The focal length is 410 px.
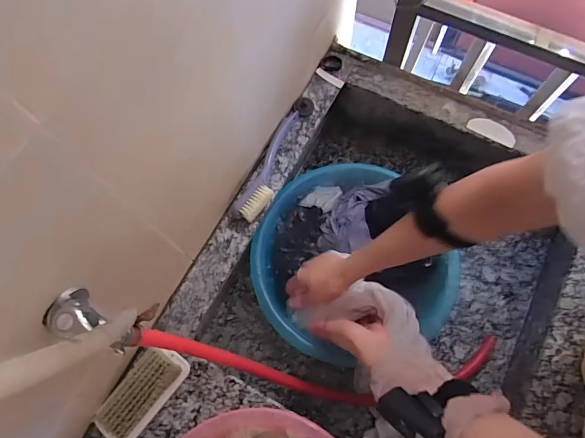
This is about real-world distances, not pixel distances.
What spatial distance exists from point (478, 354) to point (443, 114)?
0.445 m

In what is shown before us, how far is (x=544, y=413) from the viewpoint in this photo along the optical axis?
565 millimetres

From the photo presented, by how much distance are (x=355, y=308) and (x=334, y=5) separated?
20.48 inches

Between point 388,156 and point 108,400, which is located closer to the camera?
point 108,400

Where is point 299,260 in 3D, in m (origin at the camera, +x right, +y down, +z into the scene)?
(0.013, 0.076, 0.743)

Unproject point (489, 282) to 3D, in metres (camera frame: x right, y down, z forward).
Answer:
(0.385, 0.124, 0.800)

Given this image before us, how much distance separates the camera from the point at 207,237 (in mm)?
663

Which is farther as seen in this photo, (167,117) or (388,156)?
(388,156)

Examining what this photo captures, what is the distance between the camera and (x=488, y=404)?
1.367 feet

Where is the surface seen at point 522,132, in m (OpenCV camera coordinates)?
(0.406, -0.154, 0.722)

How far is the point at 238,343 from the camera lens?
2.531 ft

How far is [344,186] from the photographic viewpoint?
2.528 ft

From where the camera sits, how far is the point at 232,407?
583 mm

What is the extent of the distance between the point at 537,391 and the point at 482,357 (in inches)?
6.88

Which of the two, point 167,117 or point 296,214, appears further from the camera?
point 296,214

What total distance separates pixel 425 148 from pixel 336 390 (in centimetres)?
53.1

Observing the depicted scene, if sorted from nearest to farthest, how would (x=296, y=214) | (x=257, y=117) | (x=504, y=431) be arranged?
(x=504, y=431) < (x=257, y=117) < (x=296, y=214)

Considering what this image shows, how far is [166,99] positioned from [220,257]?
29.1 centimetres

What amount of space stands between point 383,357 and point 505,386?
0.339 meters

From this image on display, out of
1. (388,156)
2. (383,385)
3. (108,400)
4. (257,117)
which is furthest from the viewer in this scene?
(388,156)

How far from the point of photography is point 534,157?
0.423 m

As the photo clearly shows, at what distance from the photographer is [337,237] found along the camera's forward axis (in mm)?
729

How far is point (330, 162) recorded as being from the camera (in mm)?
908
